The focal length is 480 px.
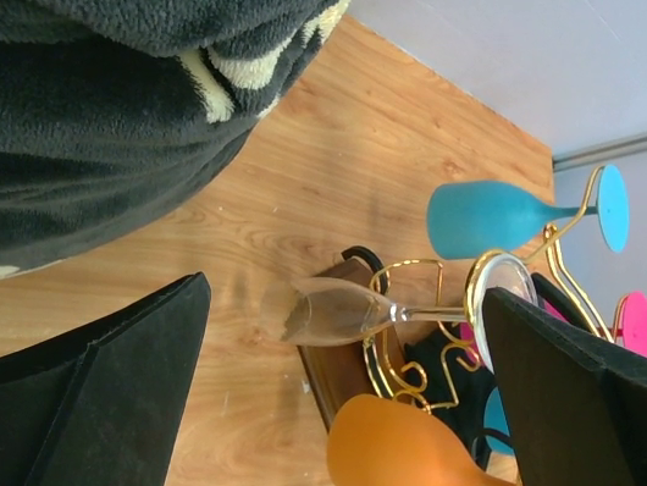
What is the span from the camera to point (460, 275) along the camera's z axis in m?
0.718

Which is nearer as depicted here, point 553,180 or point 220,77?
point 220,77

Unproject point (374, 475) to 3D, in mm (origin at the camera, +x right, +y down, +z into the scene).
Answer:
(35, 158, 327)

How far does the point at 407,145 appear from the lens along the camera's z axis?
677 millimetres

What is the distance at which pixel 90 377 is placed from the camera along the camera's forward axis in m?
0.084

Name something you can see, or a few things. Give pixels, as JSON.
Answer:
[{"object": "clear glass", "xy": [331, 310]}]

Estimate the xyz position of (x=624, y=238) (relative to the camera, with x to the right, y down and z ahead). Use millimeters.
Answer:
(265, -4, 406)

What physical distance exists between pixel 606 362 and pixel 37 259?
0.249 metres

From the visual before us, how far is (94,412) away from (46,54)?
8.2 cm

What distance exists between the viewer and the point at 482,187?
45.8 cm

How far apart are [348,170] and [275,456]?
1.092 ft

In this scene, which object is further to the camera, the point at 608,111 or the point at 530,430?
the point at 608,111

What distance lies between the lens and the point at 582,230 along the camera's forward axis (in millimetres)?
973

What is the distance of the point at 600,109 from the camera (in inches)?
32.45

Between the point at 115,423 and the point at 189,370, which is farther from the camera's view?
the point at 189,370

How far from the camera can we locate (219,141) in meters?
0.167

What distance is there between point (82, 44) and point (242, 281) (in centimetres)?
37.8

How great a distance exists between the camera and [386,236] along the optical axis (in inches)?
24.60
